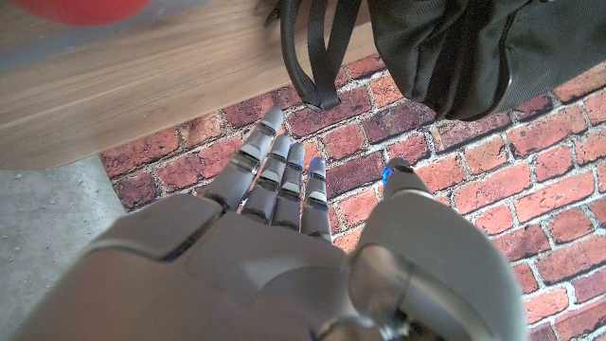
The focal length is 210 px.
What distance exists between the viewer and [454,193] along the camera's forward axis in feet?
1.521

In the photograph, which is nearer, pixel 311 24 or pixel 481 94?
pixel 481 94

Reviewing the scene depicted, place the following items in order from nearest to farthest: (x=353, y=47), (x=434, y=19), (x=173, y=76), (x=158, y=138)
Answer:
(x=434, y=19), (x=173, y=76), (x=353, y=47), (x=158, y=138)

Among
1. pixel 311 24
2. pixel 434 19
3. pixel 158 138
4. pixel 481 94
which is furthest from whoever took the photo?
pixel 158 138

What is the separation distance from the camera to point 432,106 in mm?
242

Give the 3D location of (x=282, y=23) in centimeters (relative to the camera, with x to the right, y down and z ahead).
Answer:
(-2.4, -14.3, 21.1)

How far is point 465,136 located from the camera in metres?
0.464

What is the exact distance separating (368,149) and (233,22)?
0.335 meters

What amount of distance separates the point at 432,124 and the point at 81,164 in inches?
30.93

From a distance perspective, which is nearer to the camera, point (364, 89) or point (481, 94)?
point (481, 94)

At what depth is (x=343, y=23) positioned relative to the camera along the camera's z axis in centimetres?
24.2

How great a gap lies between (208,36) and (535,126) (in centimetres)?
65.6

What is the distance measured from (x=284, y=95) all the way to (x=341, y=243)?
1.089ft

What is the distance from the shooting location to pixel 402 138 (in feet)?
1.527

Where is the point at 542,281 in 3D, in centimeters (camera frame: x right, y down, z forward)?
(53.1, 21.7, 47.4)

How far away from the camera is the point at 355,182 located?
0.470m

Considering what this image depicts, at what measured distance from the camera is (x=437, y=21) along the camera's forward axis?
16.4 cm

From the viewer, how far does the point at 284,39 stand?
22.4 centimetres

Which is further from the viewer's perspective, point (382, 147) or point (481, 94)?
point (382, 147)

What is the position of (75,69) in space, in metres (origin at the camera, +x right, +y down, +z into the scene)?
(-0.241, -0.104, 0.218)

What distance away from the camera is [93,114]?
0.297m

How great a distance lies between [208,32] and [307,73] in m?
0.128

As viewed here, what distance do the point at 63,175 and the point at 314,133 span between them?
0.525 m
